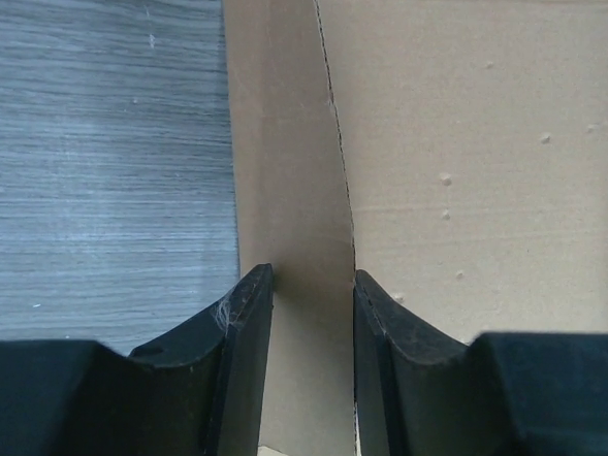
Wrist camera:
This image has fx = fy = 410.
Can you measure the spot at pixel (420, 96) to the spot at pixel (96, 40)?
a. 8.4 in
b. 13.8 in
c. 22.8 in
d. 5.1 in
d. 5.1 in
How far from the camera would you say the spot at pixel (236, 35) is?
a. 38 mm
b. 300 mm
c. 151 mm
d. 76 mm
c. 151 mm
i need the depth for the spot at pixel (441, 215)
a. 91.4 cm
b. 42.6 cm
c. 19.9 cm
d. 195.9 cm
c. 19.9 cm
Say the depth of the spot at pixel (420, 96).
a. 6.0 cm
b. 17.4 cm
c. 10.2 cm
b. 17.4 cm
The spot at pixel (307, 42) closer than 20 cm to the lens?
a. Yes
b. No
a. Yes
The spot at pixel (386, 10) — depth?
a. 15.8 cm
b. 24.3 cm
a. 15.8 cm
